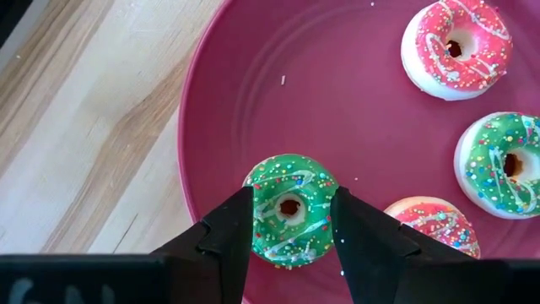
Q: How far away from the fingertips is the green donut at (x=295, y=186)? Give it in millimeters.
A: Around 9 millimeters
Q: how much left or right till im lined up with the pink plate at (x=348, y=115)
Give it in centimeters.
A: Right: 2.8 centimeters
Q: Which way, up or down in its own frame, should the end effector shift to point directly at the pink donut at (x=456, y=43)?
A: Up
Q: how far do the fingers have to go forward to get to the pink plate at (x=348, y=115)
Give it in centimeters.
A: Around 4.0 centimeters
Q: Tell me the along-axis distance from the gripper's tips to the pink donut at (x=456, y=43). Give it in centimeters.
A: Around 4.7 centimeters
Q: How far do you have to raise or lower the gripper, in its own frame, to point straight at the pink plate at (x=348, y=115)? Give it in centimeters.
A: Up: 2.7 centimeters
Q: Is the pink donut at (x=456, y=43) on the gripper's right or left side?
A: Right
